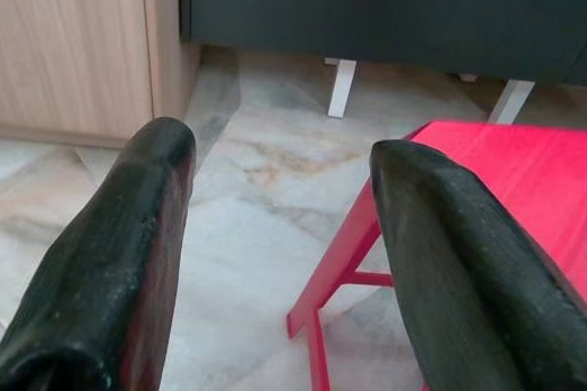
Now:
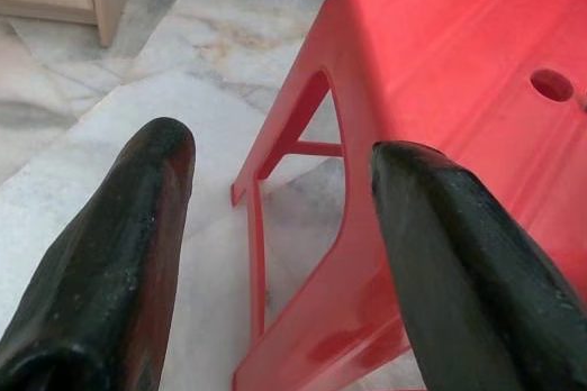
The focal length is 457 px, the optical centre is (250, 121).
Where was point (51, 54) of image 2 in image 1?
hidden
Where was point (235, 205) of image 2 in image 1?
[292, 336]
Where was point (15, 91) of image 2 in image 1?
hidden
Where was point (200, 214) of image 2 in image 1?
[257, 346]
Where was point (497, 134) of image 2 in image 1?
hidden
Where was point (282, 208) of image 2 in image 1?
[340, 340]
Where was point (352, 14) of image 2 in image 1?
hidden
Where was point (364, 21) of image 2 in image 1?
hidden
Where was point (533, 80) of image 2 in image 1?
out of view
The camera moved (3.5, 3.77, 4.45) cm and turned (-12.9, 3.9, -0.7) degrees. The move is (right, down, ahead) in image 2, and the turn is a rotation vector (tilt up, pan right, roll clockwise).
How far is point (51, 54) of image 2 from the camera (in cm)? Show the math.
Match in image 1: hidden, so can't triangulate
Depth ≈ 85.7 cm
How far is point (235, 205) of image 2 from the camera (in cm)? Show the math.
Match in image 1: (292, 336)
Lens distortion: small
With the camera's turn undone = (292, 336) rotated by (12.9, -3.9, 0.7) degrees = (257, 220)
Shift in x = 257 − 235 = 22 px
Pixels from centre = 257 − 250 = 7 px
Depth = (focal length × move right − pixels from centre × move ahead) / shift = (457 × 3.5 − 7 × 4.45) / 22 = (1599.5 − 31.15) / 22 = 1568.35 / 22 = 71.3 cm
